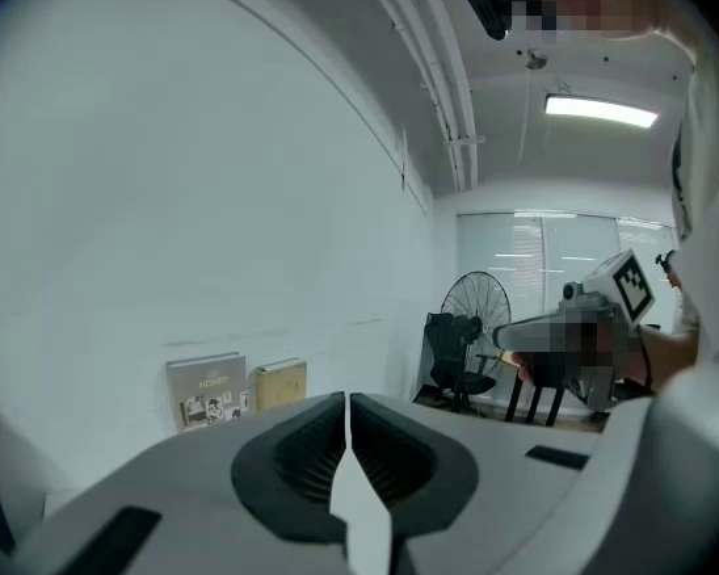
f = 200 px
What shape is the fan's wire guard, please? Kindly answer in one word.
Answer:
Round
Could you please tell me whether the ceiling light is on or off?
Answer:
Switched on
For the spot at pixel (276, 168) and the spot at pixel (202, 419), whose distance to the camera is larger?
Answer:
spot at pixel (276, 168)
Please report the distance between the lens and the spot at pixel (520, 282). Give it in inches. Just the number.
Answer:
80
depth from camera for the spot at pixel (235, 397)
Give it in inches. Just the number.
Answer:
15
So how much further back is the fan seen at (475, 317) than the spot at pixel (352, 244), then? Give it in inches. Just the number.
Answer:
17
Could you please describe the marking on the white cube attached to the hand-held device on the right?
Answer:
A black-and-white square marker pattern
